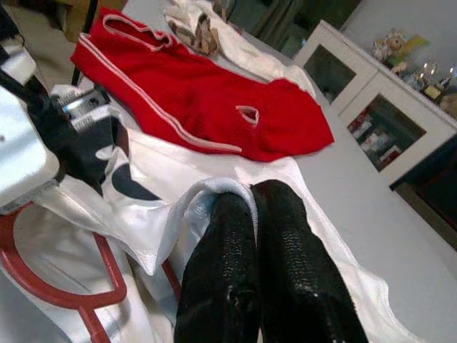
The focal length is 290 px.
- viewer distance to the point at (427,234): 43 inches
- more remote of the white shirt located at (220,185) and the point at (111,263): the point at (111,263)
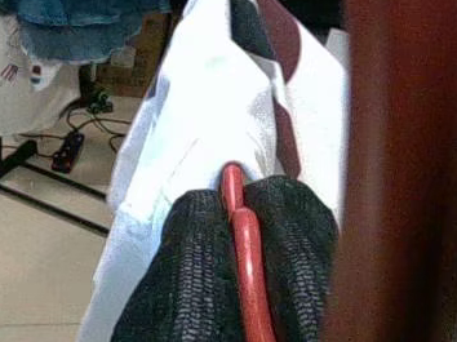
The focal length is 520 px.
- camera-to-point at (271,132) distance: 5 inches
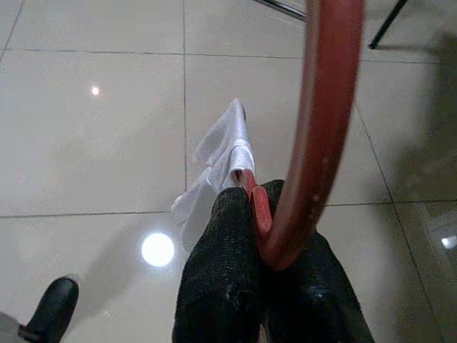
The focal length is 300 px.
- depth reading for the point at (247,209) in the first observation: 3 inches
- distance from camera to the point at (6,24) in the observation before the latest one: 45 inches
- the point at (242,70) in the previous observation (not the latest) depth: 5 inches
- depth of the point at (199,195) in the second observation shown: 3 inches
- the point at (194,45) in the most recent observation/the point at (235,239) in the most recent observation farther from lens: the point at (194,45) in the most recent observation
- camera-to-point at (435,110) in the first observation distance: 41 inches
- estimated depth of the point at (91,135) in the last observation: 32 inches
